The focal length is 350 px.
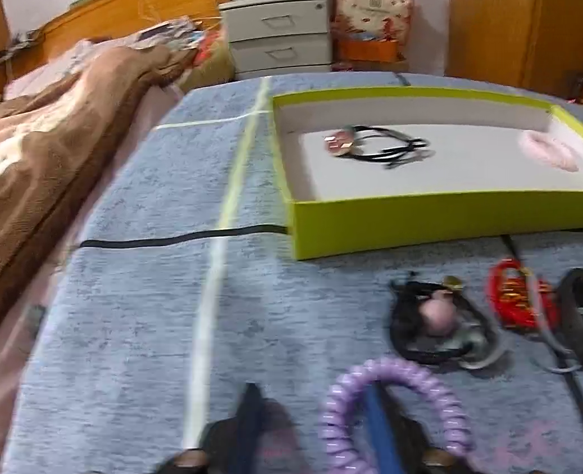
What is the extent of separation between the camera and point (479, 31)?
108.3 centimetres

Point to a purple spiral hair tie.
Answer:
[399,377]

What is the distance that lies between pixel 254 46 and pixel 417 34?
2.909 ft

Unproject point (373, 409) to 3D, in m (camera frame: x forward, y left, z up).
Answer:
(0.094, -0.025, -0.052)

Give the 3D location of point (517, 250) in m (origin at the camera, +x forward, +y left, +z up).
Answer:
(0.159, -0.121, -0.002)

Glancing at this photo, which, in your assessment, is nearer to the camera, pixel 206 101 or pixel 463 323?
pixel 463 323

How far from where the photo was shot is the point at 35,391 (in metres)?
0.122

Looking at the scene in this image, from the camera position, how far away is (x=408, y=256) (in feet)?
0.531

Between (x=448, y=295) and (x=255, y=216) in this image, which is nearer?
(x=448, y=295)

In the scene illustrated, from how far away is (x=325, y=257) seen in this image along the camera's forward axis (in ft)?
0.542

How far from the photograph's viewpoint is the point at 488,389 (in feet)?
0.353

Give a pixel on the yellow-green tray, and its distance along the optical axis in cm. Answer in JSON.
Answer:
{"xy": [459, 220], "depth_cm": 15.4}

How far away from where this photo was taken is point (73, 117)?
0.636 meters

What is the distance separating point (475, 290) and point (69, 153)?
24.42 inches

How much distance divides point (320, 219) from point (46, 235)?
422mm

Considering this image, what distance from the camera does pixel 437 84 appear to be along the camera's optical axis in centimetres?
35.4

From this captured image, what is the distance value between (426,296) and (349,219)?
1.83 inches

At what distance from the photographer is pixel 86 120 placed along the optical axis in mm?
600

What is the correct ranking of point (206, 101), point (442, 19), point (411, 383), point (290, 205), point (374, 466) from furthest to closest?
point (442, 19) → point (206, 101) → point (290, 205) → point (411, 383) → point (374, 466)

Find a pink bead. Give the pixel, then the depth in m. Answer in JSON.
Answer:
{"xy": [436, 321], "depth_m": 0.124}
